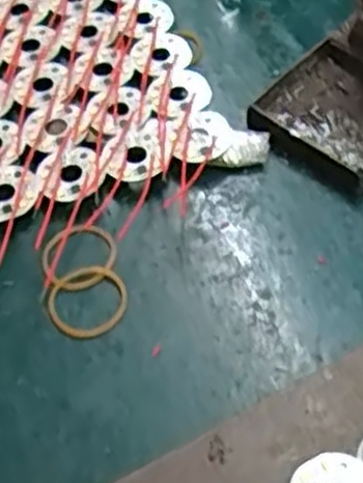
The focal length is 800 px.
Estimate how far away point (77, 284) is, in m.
0.34
